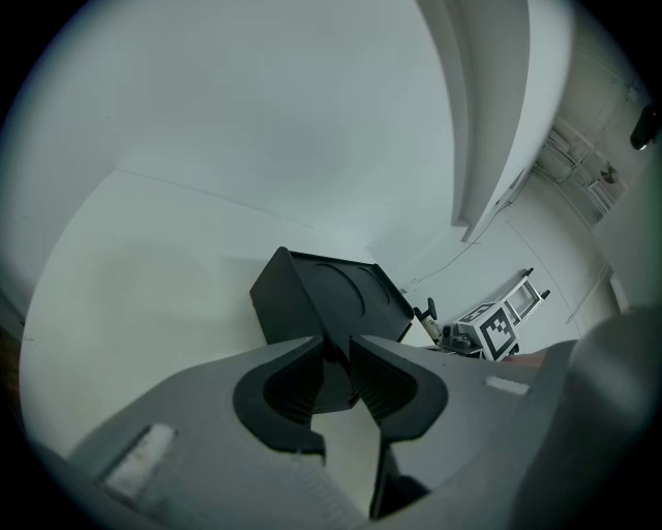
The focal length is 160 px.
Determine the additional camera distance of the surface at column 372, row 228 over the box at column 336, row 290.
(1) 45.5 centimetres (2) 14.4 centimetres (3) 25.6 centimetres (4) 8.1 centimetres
1

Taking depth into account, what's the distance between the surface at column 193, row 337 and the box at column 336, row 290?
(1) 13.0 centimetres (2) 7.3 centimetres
1

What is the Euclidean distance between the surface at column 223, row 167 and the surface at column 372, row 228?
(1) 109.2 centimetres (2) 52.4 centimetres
2

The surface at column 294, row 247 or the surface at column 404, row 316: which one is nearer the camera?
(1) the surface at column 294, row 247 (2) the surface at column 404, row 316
2

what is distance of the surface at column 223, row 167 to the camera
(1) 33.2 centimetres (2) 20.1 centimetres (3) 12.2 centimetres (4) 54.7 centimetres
2

